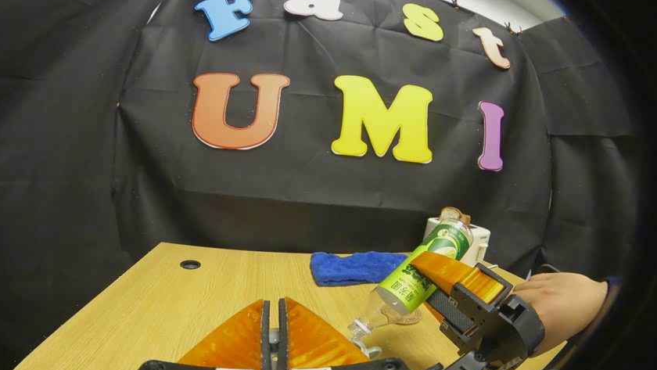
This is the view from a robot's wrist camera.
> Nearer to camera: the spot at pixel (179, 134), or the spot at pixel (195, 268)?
The spot at pixel (195, 268)
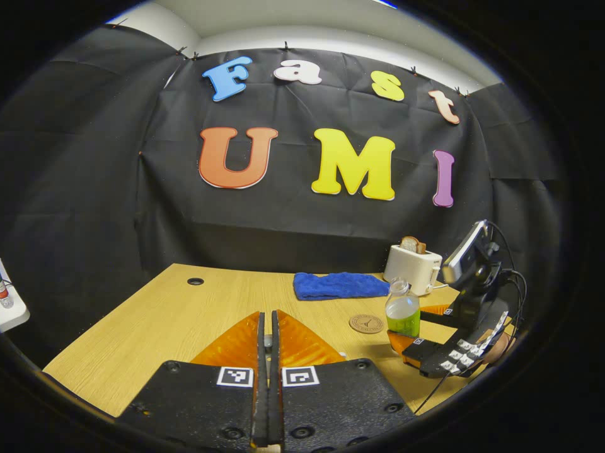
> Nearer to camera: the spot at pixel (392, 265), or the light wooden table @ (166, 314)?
The light wooden table @ (166, 314)
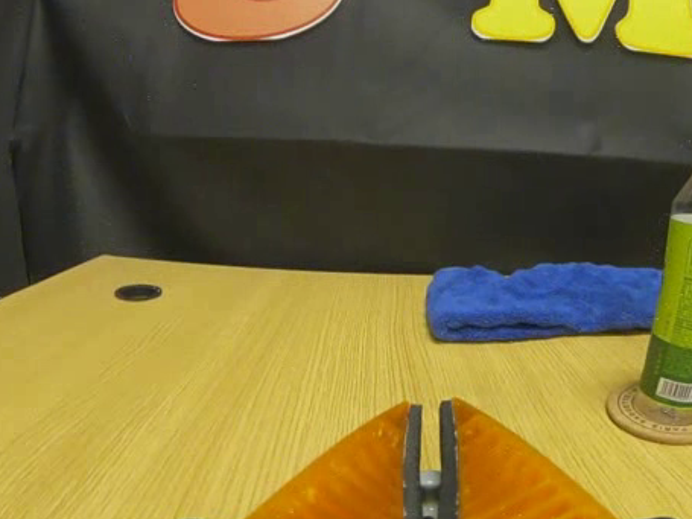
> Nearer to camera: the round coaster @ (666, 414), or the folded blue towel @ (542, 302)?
The round coaster
